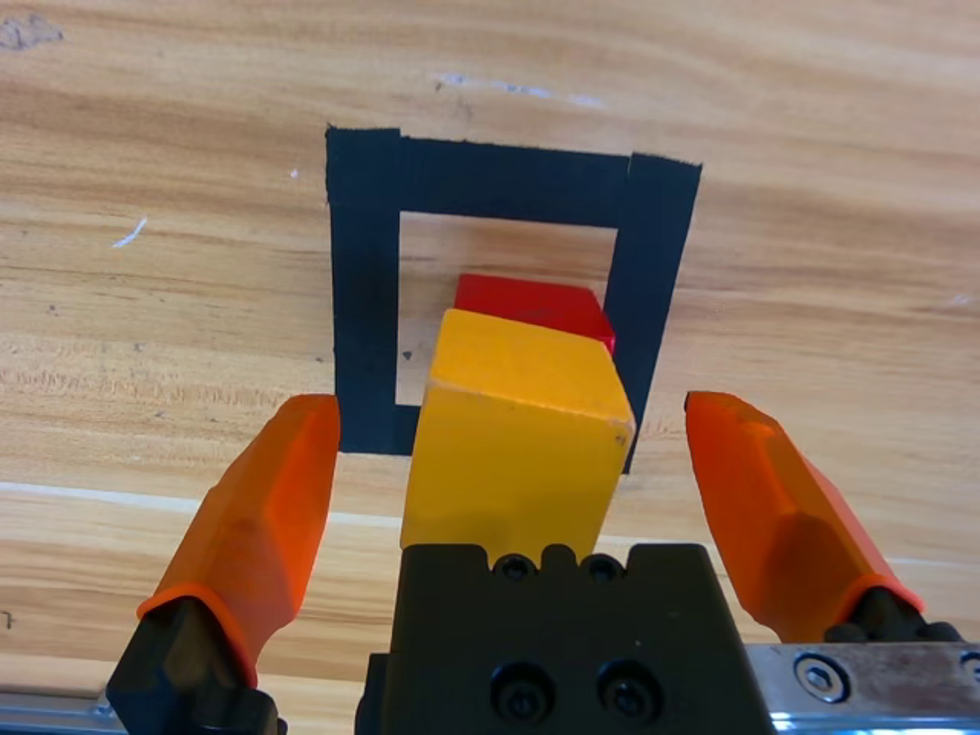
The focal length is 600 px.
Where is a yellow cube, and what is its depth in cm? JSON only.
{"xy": [522, 437], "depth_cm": 10.8}
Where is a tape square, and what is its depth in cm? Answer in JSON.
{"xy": [506, 163], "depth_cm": 16.4}
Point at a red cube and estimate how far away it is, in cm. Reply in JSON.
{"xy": [535, 303], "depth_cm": 16.3}
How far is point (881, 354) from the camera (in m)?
0.186
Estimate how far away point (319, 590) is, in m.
0.235
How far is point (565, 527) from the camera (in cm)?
11.5
